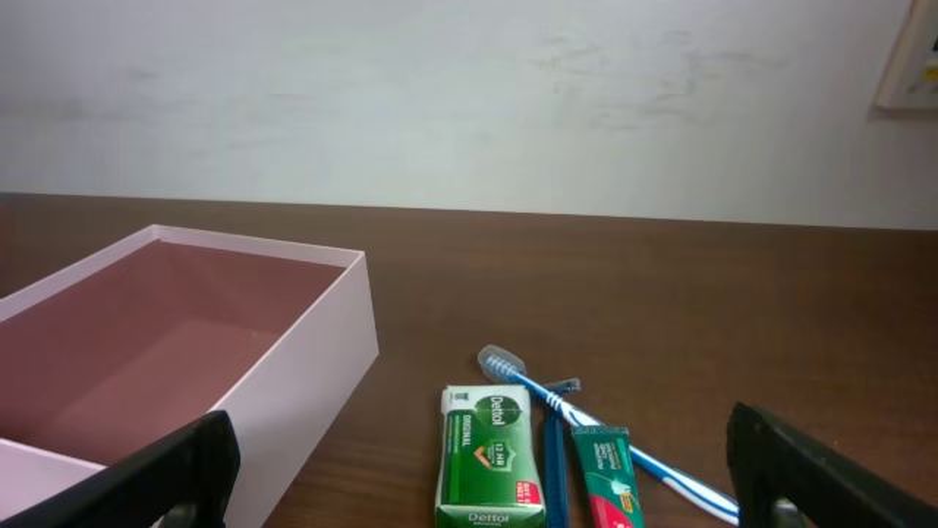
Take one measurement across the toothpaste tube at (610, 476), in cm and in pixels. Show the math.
True size: about 2.7 cm
Opposite edges: (586, 481), (633, 472)
Apparent size = sqrt((633 - 586)^2 + (481 - 472)^2) = 48 px
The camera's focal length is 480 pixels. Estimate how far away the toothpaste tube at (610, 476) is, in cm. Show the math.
Distance = focal length * true size / apparent size = 480 * 2.7 / 48 = 27.0 cm
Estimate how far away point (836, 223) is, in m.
0.581
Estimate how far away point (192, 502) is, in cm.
8.2
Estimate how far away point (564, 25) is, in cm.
51.9
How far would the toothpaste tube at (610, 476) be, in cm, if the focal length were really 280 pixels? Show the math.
Distance = focal length * true size / apparent size = 280 * 2.7 / 48 = 15.8 cm
